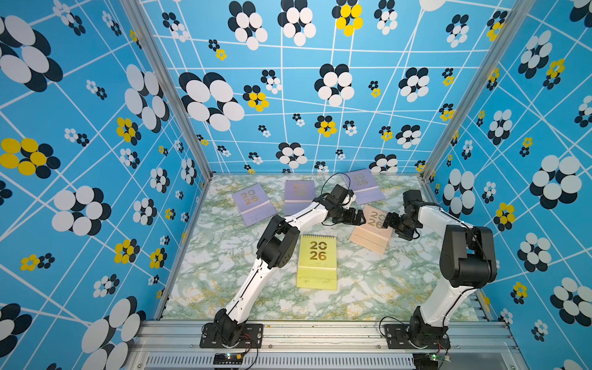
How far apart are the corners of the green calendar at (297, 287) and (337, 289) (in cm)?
15.3
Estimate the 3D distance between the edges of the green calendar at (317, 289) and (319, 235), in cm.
21.2
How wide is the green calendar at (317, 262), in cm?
15.5
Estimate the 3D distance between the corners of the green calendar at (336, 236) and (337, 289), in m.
0.210
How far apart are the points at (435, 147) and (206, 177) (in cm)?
120.5
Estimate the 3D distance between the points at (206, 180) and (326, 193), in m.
0.742
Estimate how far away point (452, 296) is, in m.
0.550
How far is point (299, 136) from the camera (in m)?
1.093
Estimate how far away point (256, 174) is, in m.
1.246
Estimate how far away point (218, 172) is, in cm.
125.9
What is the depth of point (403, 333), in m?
0.752
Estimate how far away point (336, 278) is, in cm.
86.5
